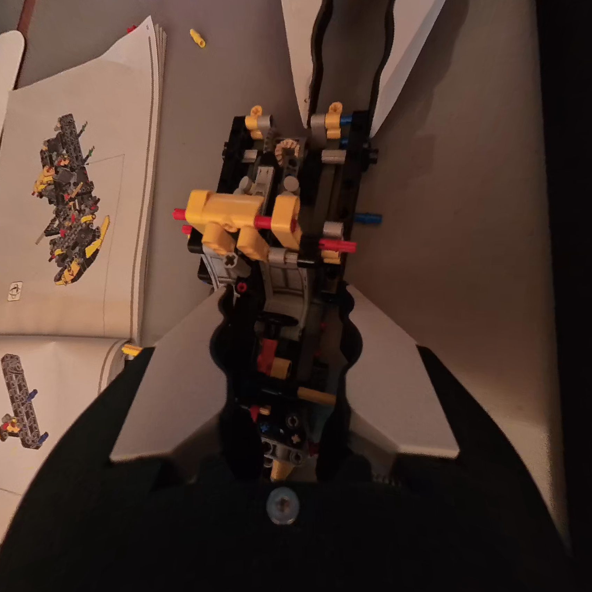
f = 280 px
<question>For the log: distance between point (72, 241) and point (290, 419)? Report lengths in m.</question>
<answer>0.231 meters</answer>
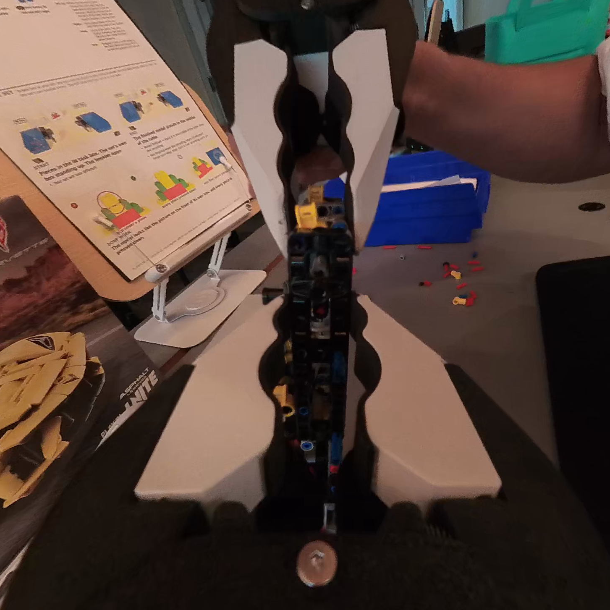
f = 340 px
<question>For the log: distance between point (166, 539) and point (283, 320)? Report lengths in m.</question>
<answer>0.076 meters</answer>
